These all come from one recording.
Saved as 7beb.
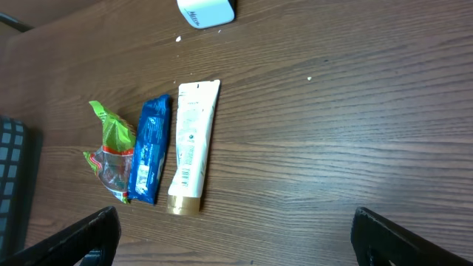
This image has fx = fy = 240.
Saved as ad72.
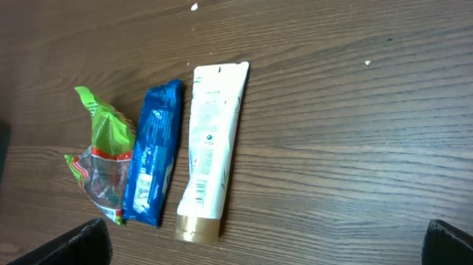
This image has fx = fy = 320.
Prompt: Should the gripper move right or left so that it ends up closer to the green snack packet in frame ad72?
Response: Left.

